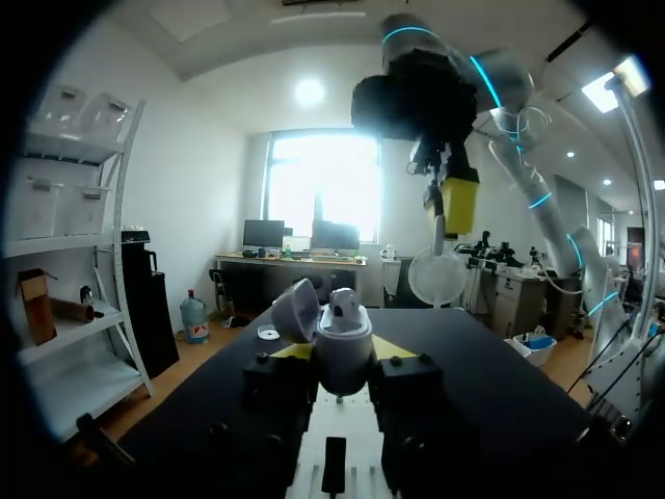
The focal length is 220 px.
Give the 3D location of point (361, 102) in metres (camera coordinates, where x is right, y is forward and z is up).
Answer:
(0.016, 0.157, 0.133)

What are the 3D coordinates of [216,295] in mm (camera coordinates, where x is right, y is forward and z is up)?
(-1565, 2368, -514)

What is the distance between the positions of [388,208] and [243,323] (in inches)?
89.05

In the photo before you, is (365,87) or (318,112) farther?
(318,112)

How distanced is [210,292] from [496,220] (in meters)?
3.76

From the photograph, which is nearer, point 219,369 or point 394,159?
point 219,369

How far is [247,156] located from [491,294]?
3.58 m

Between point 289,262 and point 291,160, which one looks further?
point 291,160

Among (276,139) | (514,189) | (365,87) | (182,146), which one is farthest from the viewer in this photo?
(276,139)

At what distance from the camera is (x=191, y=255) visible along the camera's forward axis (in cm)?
191.6

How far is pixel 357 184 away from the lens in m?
2.81

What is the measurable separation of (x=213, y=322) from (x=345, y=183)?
2.40 m

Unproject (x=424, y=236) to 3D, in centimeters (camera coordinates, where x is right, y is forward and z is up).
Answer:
(109.0, 276.5, 23.9)

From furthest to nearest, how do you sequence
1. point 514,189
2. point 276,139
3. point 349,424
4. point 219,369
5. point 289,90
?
point 276,139
point 514,189
point 289,90
point 219,369
point 349,424

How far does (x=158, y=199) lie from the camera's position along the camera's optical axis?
138.0cm

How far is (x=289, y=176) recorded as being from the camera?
115.17 inches

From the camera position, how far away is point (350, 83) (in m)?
1.67

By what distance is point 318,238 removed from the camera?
103.25 inches

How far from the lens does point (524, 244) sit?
2281mm

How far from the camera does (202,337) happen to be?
1.60m

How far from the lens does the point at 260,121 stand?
2.41 m

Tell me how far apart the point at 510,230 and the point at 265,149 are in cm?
369.9

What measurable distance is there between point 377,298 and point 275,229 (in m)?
1.56
